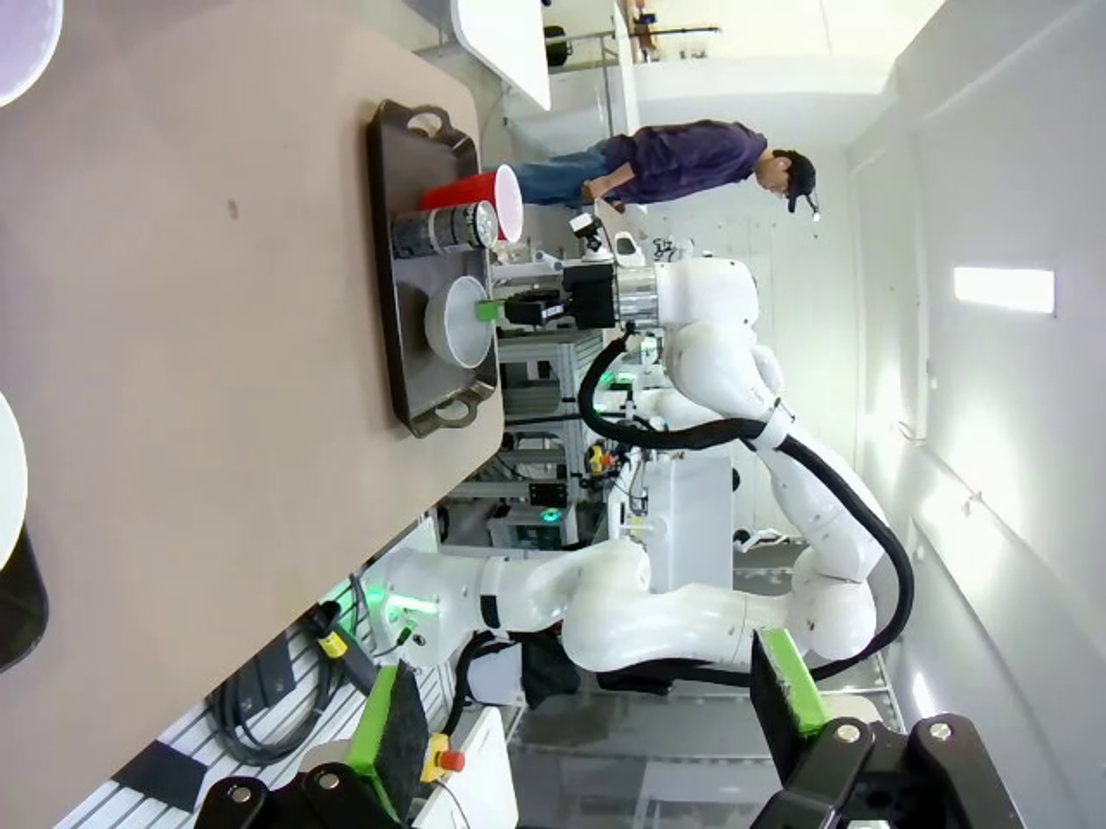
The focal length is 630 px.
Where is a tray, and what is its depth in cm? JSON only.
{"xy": [436, 396], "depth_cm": 79.5}
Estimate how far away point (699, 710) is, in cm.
318.8
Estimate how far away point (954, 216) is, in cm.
275.1
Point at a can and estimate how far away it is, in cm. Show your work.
Position in the image: (458, 228)
Edges: (441, 207), (448, 252)
Span in pixels = √((448 - 441)² + (252 - 207)²) = 46 px
True span ≈ 4.9 cm
Distance from the camera = focal length · true span / span in pixels = 630 · 4.9 / 46 = 67.1 cm
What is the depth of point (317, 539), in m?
0.548
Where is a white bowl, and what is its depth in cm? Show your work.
Position in the image: (458, 337)
Edges: (450, 286), (468, 369)
Span in pixels = √((468 - 450)² + (369 - 286)²) = 85 px
True span ≈ 10.9 cm
Distance from the camera = focal length · true span / span in pixels = 630 · 10.9 / 85 = 80.8 cm
